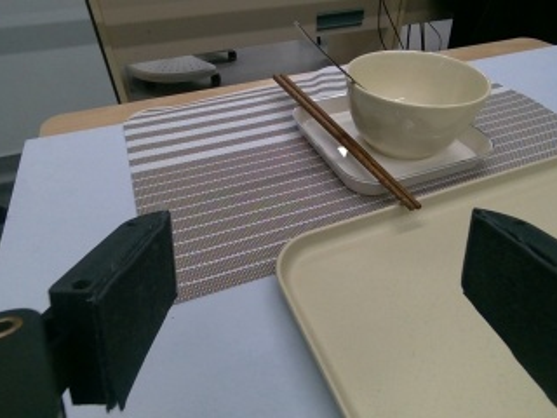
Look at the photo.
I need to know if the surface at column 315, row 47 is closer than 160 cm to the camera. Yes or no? no
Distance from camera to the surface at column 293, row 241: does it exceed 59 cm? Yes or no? no
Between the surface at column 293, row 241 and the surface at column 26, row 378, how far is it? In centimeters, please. 20.8 cm
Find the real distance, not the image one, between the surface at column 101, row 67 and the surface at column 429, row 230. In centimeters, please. 132.5 cm
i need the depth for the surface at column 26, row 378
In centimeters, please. 5.0 cm
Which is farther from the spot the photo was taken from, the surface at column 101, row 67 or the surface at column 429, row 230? the surface at column 101, row 67
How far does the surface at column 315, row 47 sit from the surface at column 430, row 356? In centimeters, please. 232.6 cm
